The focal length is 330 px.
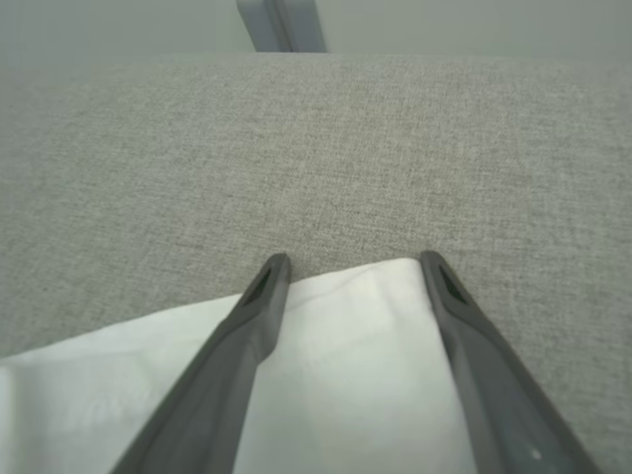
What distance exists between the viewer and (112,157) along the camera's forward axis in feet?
0.485

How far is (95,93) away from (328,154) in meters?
0.143

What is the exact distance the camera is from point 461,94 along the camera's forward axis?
0.126 m

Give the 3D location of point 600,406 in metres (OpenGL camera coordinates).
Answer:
(0.069, -0.042, -0.072)

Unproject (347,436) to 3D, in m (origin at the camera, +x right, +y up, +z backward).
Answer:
(0.008, -0.049, -0.078)

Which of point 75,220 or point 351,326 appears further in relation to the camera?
point 75,220

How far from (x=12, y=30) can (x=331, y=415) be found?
87.4 centimetres

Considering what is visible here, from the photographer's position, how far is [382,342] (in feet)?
0.283

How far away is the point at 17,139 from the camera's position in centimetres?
17.2

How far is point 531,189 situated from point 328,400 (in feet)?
0.294

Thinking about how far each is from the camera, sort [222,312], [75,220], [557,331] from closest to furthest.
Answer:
[557,331]
[222,312]
[75,220]

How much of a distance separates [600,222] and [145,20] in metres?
0.628

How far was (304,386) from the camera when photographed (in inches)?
3.39

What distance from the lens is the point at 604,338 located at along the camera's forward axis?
77 mm

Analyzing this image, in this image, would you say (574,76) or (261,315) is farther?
(574,76)

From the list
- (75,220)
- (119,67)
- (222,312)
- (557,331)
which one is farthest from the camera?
(119,67)

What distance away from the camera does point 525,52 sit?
0.366m

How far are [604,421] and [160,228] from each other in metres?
0.144

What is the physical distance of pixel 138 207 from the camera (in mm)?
130

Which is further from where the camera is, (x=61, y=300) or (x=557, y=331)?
(x=61, y=300)

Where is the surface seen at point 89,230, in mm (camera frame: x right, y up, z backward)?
(-87, 3, -131)

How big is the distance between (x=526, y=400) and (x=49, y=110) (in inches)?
9.45

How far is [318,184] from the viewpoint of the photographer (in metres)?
0.117
